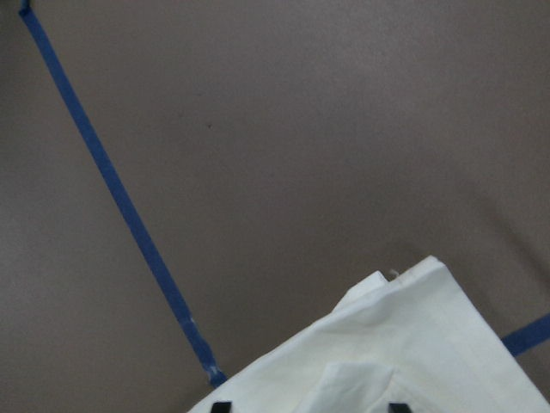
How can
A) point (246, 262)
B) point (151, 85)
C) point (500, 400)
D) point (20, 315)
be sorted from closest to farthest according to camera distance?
1. point (500, 400)
2. point (246, 262)
3. point (151, 85)
4. point (20, 315)

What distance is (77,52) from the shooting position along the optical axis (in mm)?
289

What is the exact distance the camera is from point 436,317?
0.699 ft

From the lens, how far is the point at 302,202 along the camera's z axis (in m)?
0.241

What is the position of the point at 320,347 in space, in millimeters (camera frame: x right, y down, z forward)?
(26, 81, 226)

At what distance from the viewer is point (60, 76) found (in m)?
0.292

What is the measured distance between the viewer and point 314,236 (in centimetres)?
23.8

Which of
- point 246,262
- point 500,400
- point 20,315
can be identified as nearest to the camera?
point 500,400

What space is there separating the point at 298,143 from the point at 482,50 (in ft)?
0.370

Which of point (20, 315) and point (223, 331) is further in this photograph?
point (20, 315)

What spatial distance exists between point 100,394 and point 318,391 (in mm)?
156

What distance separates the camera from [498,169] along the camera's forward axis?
0.698 feet

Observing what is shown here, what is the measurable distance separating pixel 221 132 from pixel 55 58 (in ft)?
0.483

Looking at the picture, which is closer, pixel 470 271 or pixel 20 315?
pixel 470 271

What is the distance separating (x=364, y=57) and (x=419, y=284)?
0.440ft

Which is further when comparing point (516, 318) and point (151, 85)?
point (151, 85)

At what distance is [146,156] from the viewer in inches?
10.65

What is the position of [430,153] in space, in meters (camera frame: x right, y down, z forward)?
(0.087, -0.029, 0.222)

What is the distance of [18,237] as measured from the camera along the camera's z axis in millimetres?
296

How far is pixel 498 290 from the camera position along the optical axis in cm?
21.0

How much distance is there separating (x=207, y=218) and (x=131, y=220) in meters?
0.057

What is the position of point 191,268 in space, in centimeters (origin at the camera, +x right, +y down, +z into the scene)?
(-5.5, 4.1, 25.8)

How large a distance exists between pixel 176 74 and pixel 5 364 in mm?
248
